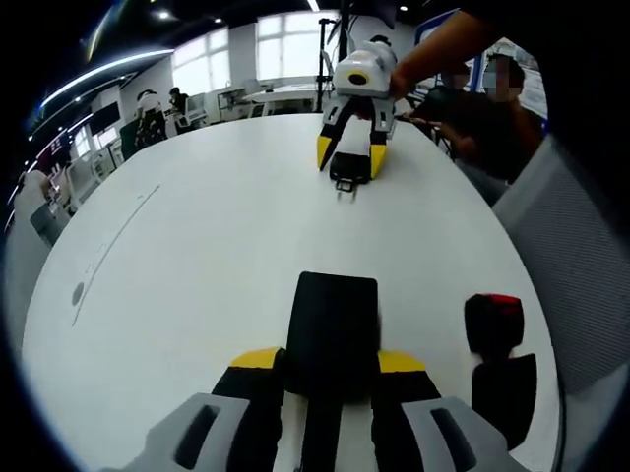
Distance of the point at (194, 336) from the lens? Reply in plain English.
From where the picture was taken, the point at (194, 336) is about 12.9 centimeters away.
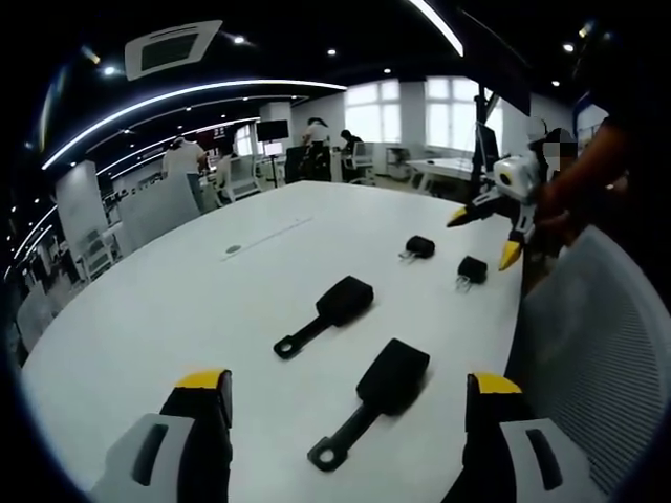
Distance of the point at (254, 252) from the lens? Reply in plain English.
From where the picture was taken, the point at (254, 252) is about 49.5 centimeters away.
